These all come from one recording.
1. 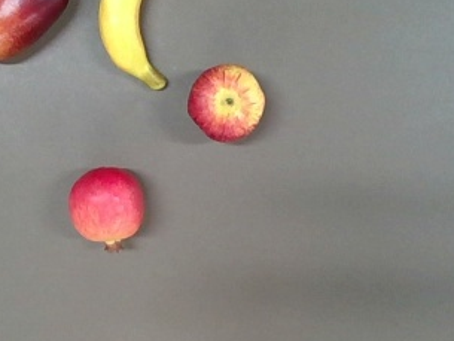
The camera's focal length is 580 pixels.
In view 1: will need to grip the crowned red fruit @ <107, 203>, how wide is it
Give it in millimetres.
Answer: 81
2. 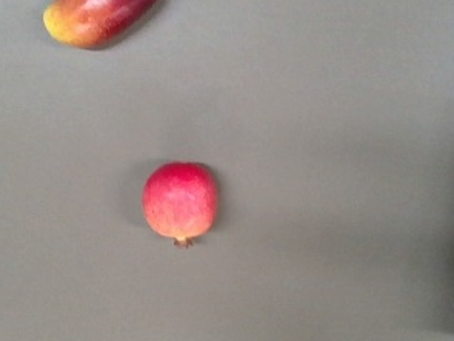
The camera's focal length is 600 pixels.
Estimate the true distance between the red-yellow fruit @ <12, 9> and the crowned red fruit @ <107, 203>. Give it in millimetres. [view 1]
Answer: 204
